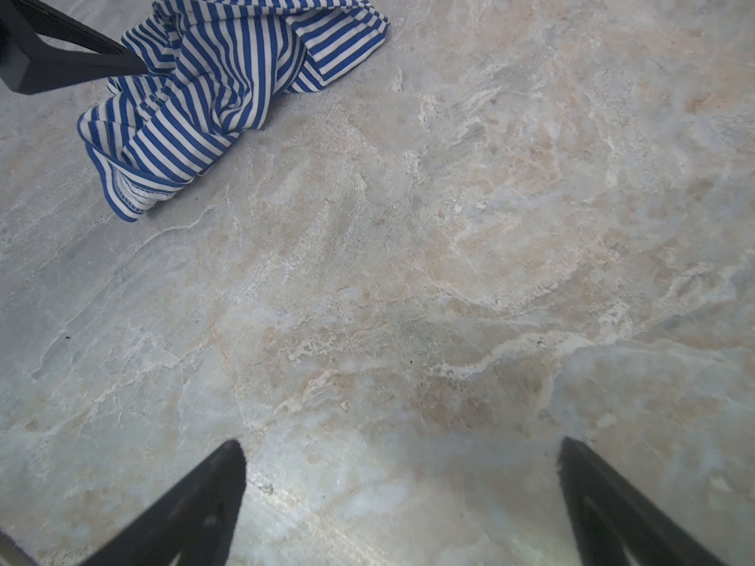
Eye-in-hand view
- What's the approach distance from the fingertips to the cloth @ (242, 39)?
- ~238 mm
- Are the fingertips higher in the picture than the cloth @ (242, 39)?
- no
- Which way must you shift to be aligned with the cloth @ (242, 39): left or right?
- left
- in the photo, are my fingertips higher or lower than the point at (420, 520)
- higher
